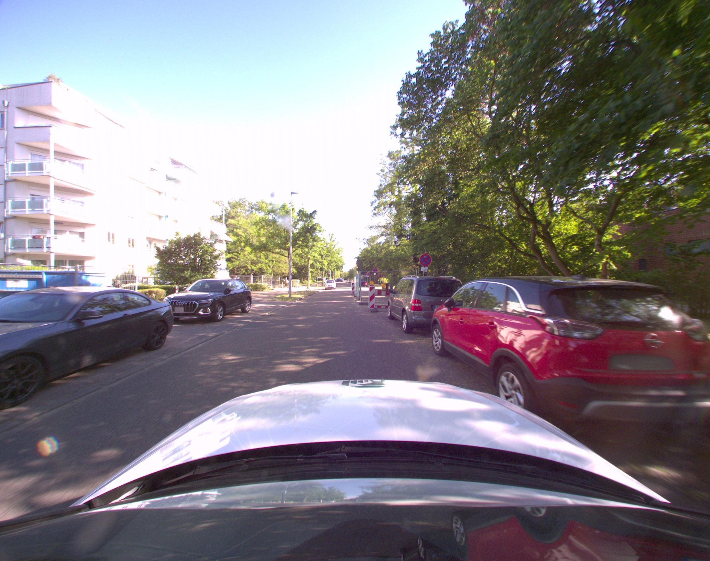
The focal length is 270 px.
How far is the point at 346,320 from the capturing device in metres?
9.77

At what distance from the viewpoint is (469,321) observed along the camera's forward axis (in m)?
3.87

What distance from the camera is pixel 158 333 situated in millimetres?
6136

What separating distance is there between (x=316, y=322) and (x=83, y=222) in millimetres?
25486

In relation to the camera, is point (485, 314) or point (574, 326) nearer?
point (574, 326)

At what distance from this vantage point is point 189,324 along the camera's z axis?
928 centimetres

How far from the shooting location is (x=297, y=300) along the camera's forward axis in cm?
2056

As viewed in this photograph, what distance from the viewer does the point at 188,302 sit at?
29.6 ft

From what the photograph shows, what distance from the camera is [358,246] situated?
29205mm

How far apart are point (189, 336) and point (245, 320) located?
304cm

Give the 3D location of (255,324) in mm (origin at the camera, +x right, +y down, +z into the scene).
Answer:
(-3784, 1620, 9652)

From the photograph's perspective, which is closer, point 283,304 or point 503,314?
point 503,314

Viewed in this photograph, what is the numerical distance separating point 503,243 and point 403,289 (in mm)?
7463

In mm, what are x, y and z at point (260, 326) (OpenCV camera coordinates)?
(-3385, 1600, 9016)

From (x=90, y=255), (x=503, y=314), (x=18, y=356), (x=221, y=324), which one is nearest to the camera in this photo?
(x=503, y=314)

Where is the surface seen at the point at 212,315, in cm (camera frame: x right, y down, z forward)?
(-524, 128, 943)

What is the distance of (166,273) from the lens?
19428mm

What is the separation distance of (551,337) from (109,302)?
7202 millimetres

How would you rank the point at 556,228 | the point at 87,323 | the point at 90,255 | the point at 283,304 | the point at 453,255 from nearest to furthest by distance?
the point at 87,323 < the point at 453,255 < the point at 556,228 < the point at 283,304 < the point at 90,255

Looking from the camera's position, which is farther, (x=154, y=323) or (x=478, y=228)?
(x=478, y=228)

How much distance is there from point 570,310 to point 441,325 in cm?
270

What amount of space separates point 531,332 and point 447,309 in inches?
82.1

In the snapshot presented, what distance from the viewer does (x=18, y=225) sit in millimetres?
20131
